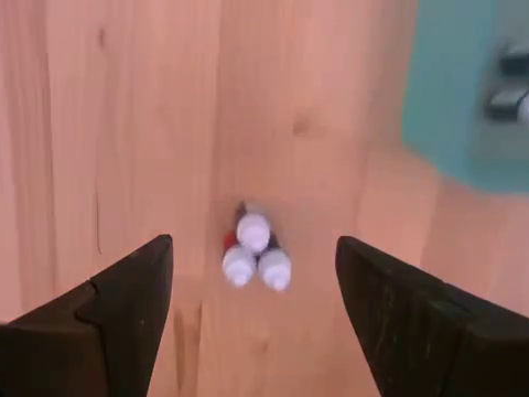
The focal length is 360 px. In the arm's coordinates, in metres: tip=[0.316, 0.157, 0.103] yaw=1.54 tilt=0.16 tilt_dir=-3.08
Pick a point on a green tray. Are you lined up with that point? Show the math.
Green tray: at (474, 110)
Where the gripper would land: (247, 195)
Gap right in the picture ≈ 0.133 m
Gap up in the picture ≈ 0.050 m
Picture right, in the arm's axes = (cos(yaw), sin(yaw)) = (cos(1.54), sin(1.54)) = (0.031, 1.000)
Picture up, in the arm's axes = (-sin(yaw), cos(yaw)) = (-1.000, 0.031)
Move = gap right · picture right + gap up · picture up = 0.133 · (0.031, 1.000) + 0.050 · (-1.000, 0.031) = (-0.046, 0.135) m
New position = tip + move = (0.316, 0.157) + (-0.046, 0.135) = (0.270, 0.292) m
Length of the move = √((-0.046)² + 0.135²) = 0.143 m
Lined up (within 0.02 m)? 0.143 ≥ 0.02, so no
